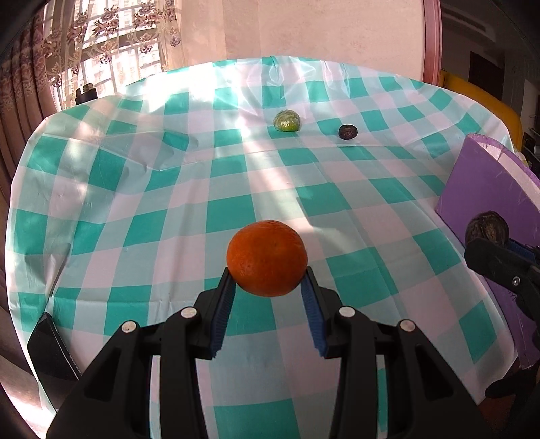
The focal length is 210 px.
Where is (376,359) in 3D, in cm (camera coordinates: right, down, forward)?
(3.4, 4.4, 4.9)

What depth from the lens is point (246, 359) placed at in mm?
128

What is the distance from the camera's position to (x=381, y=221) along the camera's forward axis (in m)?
0.22

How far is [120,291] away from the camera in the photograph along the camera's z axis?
0.544 ft

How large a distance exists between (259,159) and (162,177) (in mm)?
166

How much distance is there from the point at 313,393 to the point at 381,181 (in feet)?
0.92

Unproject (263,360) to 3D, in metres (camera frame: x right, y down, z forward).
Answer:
(-0.004, 0.100, 0.127)

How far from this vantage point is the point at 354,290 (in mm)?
162

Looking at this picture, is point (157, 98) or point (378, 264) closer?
point (378, 264)

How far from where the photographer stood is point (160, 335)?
0.07 meters

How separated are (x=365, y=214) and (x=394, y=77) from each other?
1.616 ft

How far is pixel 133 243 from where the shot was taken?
0.21 meters

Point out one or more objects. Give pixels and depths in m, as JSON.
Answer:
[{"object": "checked tablecloth", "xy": [152, 189], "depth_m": 0.288}]

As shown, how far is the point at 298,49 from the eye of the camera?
702 mm

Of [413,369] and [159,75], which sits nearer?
[413,369]

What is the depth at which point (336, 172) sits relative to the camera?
29.1cm

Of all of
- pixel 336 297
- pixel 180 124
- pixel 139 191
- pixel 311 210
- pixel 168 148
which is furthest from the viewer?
pixel 180 124

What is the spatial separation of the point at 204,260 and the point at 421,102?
0.60 m
